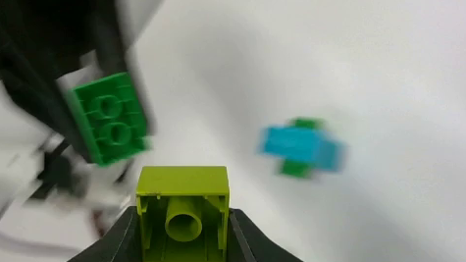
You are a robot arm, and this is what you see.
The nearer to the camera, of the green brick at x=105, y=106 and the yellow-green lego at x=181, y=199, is the yellow-green lego.
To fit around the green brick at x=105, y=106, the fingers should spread 1.5 inches.
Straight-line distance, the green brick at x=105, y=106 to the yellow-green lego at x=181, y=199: 4.2 inches.
